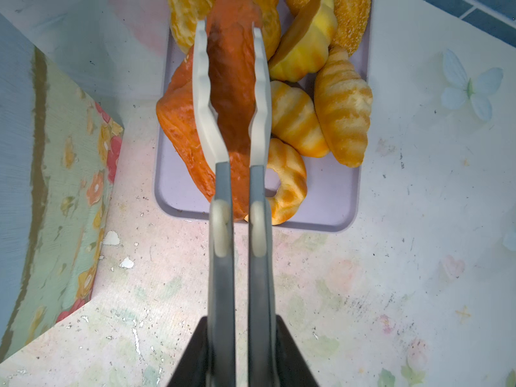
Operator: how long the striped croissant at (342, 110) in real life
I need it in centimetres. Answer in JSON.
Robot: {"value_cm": 12.6}
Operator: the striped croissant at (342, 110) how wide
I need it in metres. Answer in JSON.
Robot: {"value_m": 0.064}
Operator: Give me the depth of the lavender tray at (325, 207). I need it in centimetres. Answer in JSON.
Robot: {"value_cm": 30.2}
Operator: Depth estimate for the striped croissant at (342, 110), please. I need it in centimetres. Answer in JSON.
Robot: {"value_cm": 24.6}
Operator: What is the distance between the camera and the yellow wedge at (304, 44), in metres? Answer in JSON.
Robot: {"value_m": 0.236}
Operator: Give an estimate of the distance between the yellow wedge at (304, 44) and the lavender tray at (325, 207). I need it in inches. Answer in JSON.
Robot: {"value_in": 7.3}
